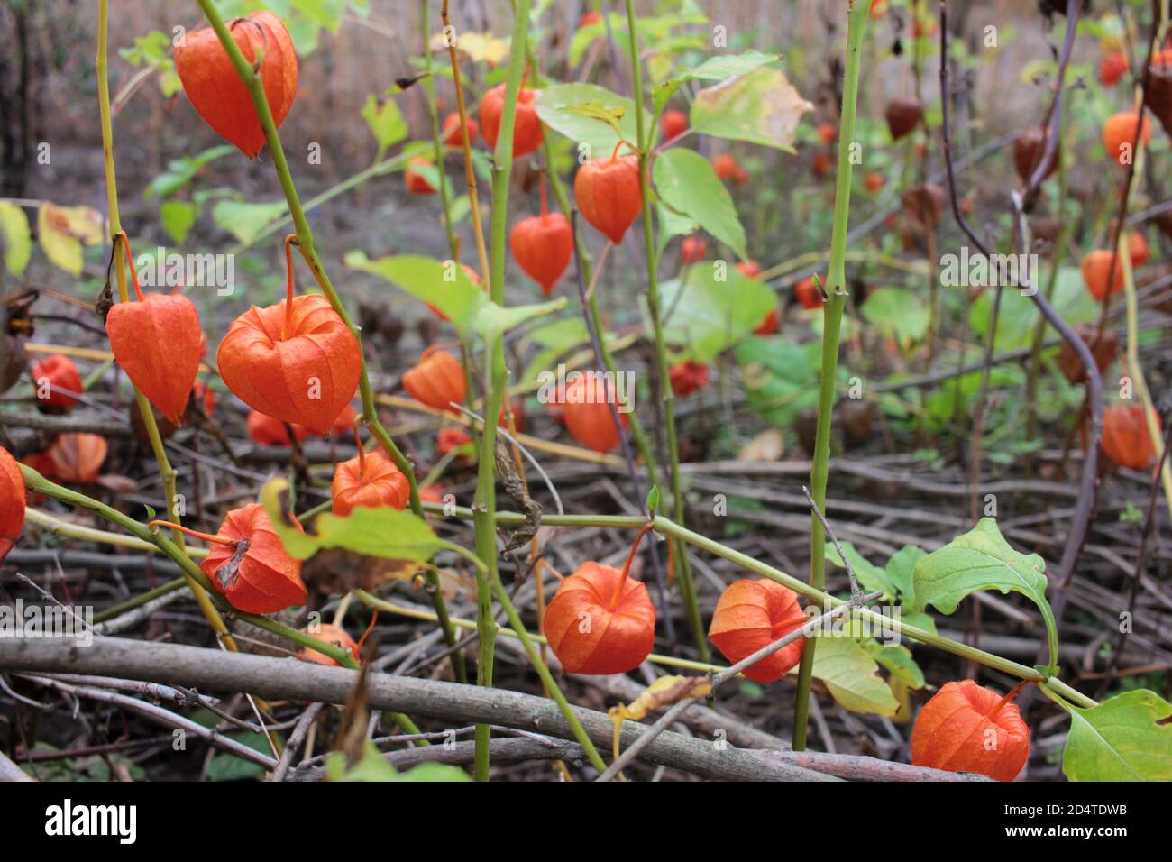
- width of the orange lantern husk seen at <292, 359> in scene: 47 mm
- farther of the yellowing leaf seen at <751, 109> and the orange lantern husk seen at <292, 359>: The yellowing leaf
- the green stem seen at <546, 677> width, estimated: 4 mm
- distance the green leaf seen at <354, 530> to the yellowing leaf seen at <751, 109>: 329 mm
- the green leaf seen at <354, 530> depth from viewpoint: 416 mm
